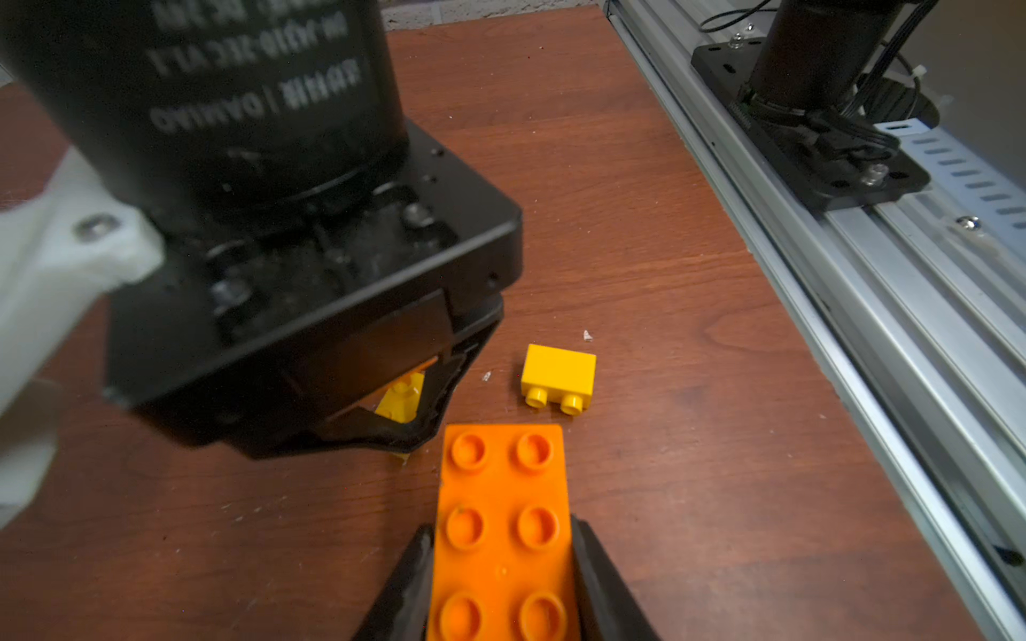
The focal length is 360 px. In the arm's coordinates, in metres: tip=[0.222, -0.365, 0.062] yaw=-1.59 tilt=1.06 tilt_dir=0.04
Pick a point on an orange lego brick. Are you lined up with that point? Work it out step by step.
Orange lego brick: at (504, 548)
Where the gripper would land if it went straight down: (505, 533)
Error right in the picture ≈ 0.002 m
Error up in the picture ≈ -0.005 m
Picture right, in the arm's axes = (cos(yaw), sin(yaw)) = (cos(-1.59), sin(-1.59)) = (-0.019, -1.000)
Picture up, in the arm's axes = (-sin(yaw), cos(yaw)) = (1.000, -0.019)
Move = error right × picture right + error up × picture up = 0.002 × (-0.019, -1.000) + (-0.005) × (1.000, -0.019) = (-0.005, -0.002) m
Target = tip + move = (0.222, -0.365) + (-0.005, -0.002) = (0.217, -0.367) m
Length of the move = √((-0.005)² + (-0.002)²) = 0.005 m
Lined up (within 0.02 m)? 0.005 < 0.02, so yes
